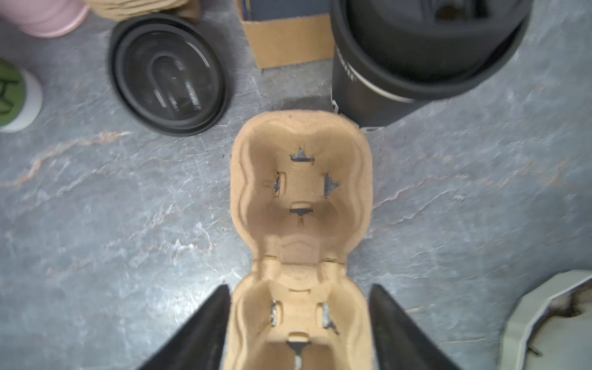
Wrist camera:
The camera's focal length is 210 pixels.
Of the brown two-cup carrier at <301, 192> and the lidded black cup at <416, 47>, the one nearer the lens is the lidded black cup.
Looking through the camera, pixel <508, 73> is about 0.203 m away.
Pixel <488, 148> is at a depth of 0.198 m.
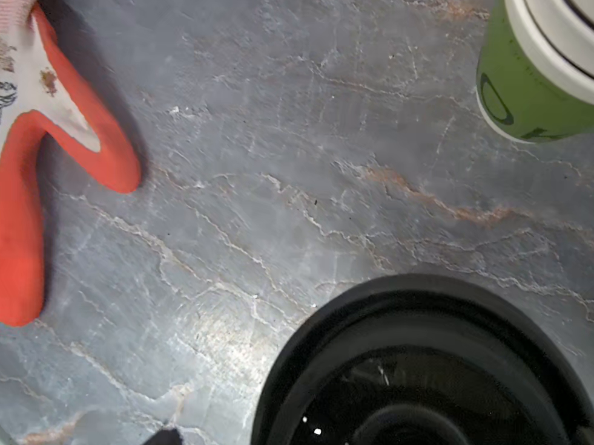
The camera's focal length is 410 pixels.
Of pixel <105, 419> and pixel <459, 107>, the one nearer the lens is pixel <459, 107>.
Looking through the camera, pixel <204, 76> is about 0.252 m away.
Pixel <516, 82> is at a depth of 0.145 m.
